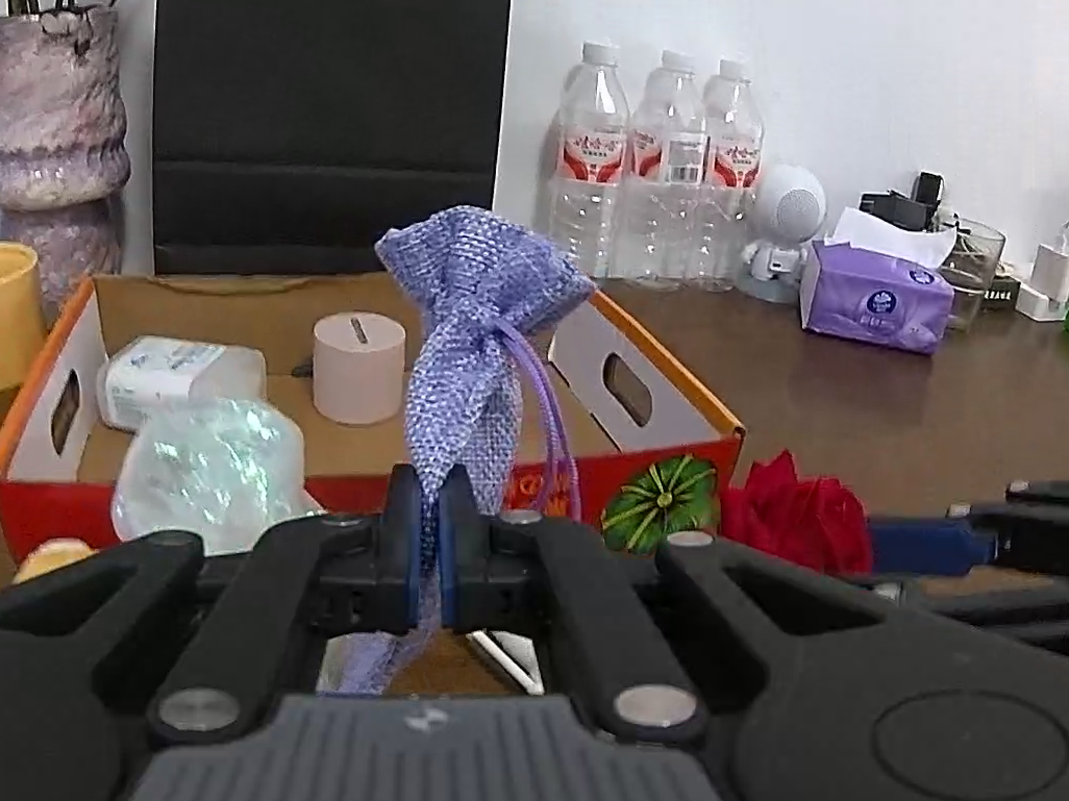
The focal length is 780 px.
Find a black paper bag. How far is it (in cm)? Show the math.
Position in the image: (329, 58)
Opposite edges: (154, 79), (502, 93)
Size in pixels = √((502 − 154)² + (93 − 79)²) = 348 px
Real size ≈ 24.9 cm
Depth = focal length × real size ÷ size in pixels = 780 × 24.9 ÷ 348 = 55.8 cm
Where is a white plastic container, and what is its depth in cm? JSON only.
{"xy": [155, 373], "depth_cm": 41.2}
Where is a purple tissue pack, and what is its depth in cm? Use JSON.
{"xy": [855, 293], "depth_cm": 61.4}
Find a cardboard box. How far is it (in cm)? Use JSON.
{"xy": [630, 401], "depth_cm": 43.9}
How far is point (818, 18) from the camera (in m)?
0.693
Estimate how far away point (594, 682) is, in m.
0.062
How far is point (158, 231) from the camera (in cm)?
55.1
